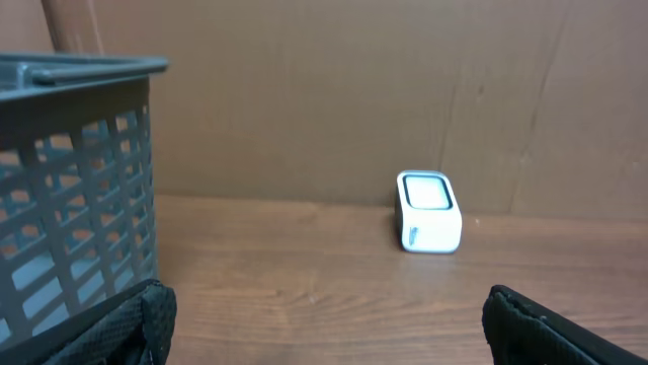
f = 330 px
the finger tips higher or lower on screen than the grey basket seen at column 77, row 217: lower
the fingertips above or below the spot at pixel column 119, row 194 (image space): below
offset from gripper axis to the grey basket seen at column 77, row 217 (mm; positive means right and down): -175, 51
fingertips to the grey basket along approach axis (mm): 125
